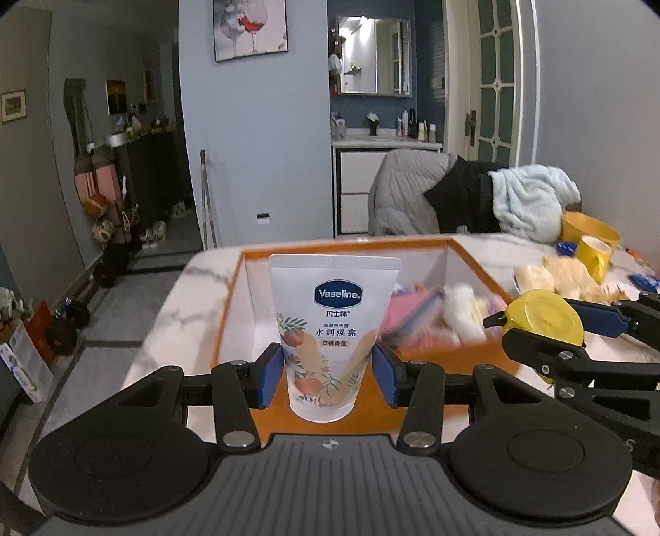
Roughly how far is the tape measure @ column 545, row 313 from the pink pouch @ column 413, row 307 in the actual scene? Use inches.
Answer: 6.0 in
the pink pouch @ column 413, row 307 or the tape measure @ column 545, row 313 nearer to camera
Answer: the tape measure
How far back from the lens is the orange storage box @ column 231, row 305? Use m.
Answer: 0.304 m
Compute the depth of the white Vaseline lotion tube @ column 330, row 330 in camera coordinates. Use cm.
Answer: 12.0 cm
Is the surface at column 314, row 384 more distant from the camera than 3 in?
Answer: yes
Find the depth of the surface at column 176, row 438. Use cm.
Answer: 5.6 cm
